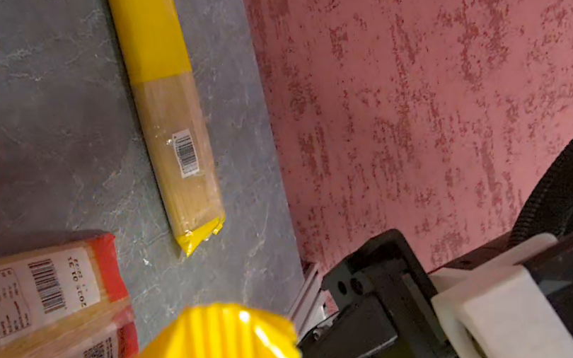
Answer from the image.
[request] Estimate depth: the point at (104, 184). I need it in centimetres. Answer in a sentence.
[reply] The depth of the point at (104, 184) is 35.4cm.
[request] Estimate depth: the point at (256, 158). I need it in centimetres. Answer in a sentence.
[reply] The depth of the point at (256, 158) is 66.2cm.
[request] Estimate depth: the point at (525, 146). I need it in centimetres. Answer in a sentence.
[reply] The depth of the point at (525, 146) is 72.2cm.
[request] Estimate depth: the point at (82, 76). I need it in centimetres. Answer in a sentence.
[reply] The depth of the point at (82, 76) is 35.5cm.
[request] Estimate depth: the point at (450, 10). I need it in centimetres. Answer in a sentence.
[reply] The depth of the point at (450, 10) is 71.0cm.
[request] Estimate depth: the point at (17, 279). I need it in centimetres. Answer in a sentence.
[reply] The depth of the point at (17, 279) is 21.9cm.
